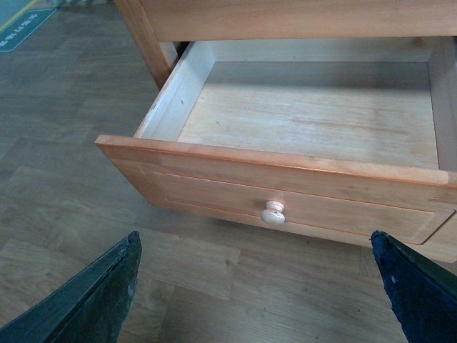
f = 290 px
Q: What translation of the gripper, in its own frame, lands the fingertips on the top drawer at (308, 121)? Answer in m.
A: It's 0.099 m to the right, 0.062 m down and 0.297 m forward.
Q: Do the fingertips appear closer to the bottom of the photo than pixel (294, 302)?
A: No.
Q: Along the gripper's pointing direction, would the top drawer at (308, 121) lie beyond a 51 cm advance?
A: No
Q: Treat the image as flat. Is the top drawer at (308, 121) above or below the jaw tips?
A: The top drawer at (308, 121) appears above the jaw tips in the image.
